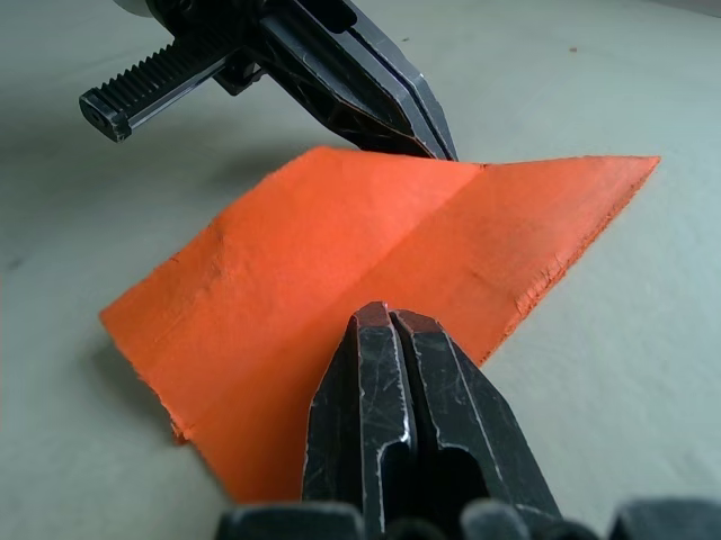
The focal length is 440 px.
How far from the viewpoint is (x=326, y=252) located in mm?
122

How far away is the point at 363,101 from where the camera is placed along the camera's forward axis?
130 mm

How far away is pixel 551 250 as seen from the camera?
118mm

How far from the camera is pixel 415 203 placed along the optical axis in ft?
0.430

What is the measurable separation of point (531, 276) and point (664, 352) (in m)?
0.035

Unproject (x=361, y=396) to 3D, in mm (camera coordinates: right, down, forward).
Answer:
(0, 19, 65)

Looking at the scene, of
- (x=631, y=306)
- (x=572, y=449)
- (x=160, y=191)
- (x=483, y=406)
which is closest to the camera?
(x=483, y=406)

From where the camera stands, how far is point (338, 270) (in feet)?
0.393

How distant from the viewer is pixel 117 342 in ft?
0.348

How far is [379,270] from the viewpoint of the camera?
0.396 feet

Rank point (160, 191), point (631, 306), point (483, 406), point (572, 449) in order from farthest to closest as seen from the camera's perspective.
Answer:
point (160, 191)
point (631, 306)
point (572, 449)
point (483, 406)

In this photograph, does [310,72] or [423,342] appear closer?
[423,342]

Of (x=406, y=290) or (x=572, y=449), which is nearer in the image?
(x=572, y=449)

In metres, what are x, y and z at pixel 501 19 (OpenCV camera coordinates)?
(0.073, -0.128, 0.228)

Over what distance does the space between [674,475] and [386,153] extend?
0.111 m

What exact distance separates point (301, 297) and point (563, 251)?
7.1 cm

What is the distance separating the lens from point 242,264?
0.118m

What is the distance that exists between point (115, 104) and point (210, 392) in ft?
0.265

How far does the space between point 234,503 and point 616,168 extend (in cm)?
13.4

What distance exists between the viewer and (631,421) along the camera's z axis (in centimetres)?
9.4

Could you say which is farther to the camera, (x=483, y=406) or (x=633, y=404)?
(x=633, y=404)

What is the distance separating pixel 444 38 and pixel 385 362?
204mm

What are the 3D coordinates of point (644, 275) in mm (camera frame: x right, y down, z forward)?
(77, 2, 119)
